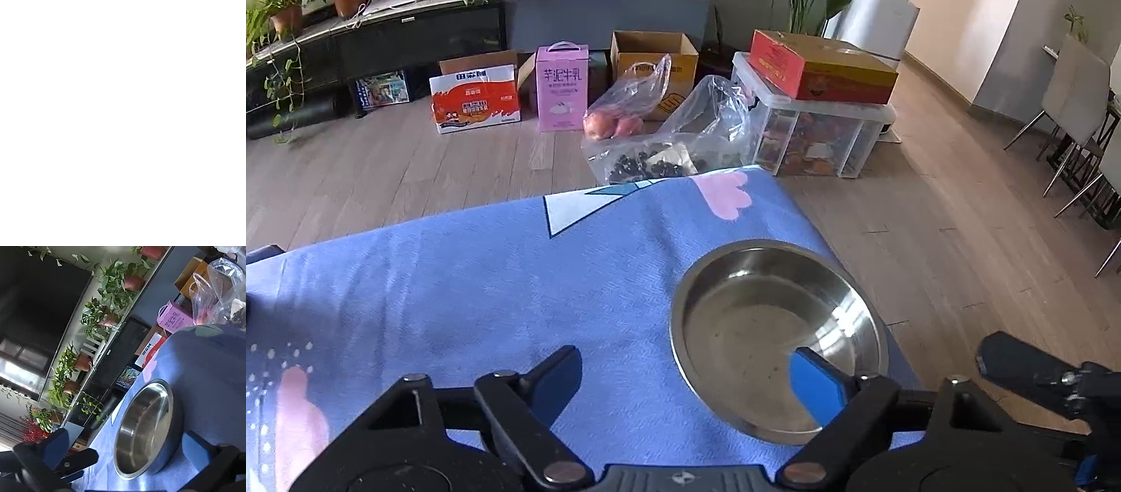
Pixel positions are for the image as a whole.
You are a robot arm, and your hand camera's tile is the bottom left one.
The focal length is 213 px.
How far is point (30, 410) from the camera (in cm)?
223.1
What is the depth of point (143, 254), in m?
1.08
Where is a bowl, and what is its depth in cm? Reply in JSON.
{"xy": [144, 432], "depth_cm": 24.5}
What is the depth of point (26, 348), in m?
1.70
